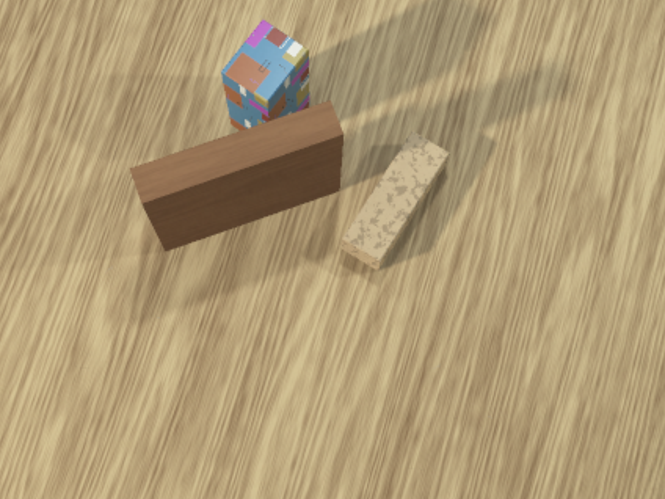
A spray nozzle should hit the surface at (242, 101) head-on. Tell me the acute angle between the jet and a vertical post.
90°
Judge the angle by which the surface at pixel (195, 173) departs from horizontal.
0°
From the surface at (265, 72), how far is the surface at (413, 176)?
0.13 m
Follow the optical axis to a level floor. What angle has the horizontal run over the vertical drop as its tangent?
16°
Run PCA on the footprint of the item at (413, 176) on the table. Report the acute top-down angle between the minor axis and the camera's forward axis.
58°
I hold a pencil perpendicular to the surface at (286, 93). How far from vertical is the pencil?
89°
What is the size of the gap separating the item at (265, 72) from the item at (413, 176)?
0.08 m
